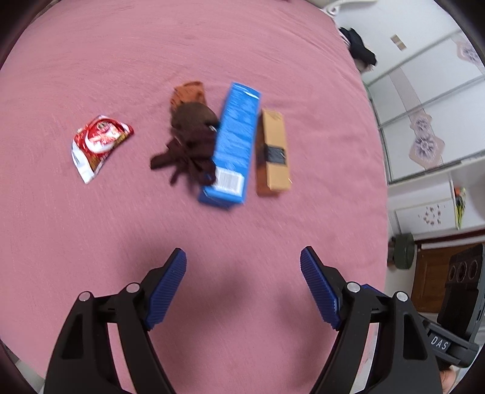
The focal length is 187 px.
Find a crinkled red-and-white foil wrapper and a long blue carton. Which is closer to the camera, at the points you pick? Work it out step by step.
Crinkled red-and-white foil wrapper: pixel (99, 146), depth ≈ 17.0 cm
Long blue carton: pixel (231, 142), depth ≈ 20.1 cm
Depths: 17.0 < 20.1
Closer: crinkled red-and-white foil wrapper
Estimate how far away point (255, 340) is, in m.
0.211
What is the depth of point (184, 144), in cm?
19.5
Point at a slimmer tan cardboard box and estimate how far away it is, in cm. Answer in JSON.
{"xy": [273, 151], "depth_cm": 23.6}
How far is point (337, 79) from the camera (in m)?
0.433
